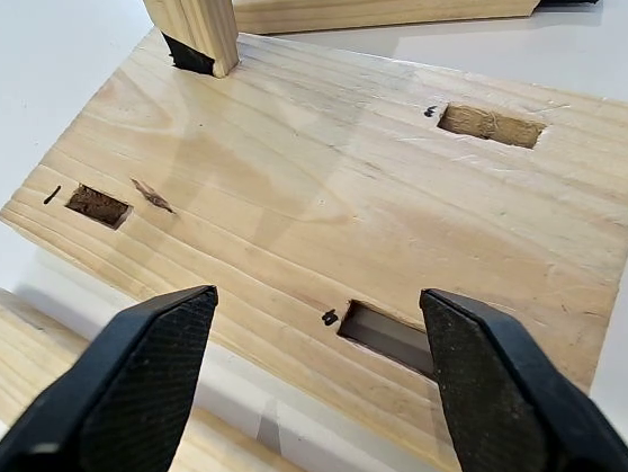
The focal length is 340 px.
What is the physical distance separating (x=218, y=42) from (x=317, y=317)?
135 mm

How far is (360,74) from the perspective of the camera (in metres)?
0.16

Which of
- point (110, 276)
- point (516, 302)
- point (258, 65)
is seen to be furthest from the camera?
point (258, 65)

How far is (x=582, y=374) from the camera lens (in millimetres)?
92

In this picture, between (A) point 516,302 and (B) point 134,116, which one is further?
(B) point 134,116

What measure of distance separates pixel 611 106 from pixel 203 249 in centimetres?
16.7

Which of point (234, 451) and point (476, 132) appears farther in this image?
point (476, 132)

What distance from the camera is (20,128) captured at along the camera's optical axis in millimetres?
235

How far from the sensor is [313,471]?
11.3 centimetres

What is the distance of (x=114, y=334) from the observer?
0.07m

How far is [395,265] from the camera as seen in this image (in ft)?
0.39

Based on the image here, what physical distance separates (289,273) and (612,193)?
0.379ft

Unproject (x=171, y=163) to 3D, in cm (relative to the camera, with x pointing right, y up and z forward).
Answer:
(-6.3, 3.1, 15.8)

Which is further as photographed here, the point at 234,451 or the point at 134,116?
the point at 134,116

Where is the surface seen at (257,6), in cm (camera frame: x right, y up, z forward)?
(-3.2, 13.0, 21.0)

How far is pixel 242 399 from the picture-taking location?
13.0 centimetres

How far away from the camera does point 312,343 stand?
0.365 feet

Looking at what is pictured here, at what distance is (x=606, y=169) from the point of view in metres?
0.12

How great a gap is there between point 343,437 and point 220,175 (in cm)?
11.5

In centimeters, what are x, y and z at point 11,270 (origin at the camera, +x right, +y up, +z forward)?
(-15.8, -1.9, 18.3)

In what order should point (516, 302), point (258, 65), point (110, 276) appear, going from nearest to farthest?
point (516, 302)
point (110, 276)
point (258, 65)

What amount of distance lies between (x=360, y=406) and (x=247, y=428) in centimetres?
5.1

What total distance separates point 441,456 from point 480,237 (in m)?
0.07
